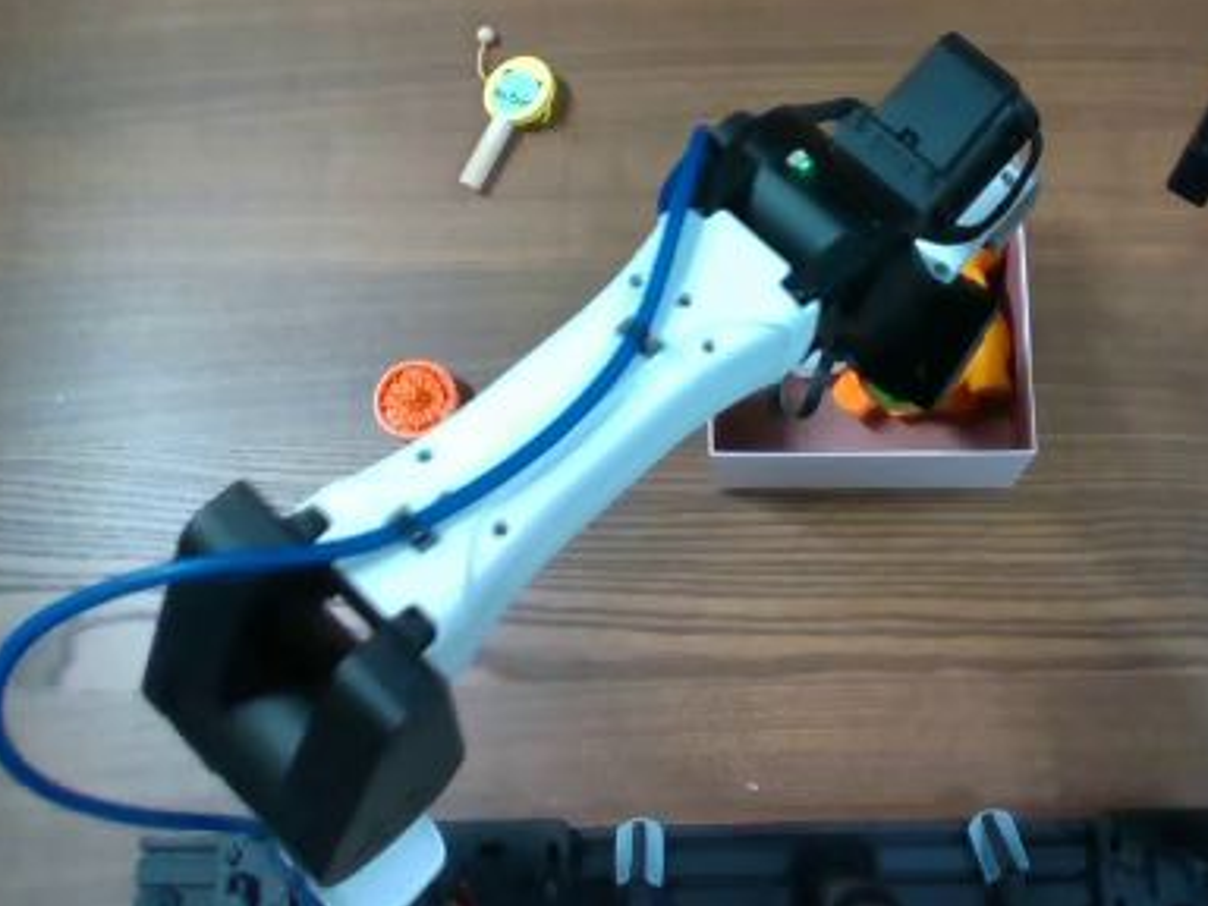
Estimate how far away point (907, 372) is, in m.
0.664
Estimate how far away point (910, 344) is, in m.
0.657
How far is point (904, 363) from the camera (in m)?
0.666
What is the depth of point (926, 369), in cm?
66.2
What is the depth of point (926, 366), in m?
0.662
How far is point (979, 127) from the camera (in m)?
0.559
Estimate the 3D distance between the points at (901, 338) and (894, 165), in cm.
10.9
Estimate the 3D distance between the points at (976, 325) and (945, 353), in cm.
1.9
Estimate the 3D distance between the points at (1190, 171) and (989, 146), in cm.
15.9
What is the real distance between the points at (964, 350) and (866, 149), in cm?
13.7
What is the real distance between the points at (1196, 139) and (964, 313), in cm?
14.0
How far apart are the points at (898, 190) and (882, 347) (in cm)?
10.8
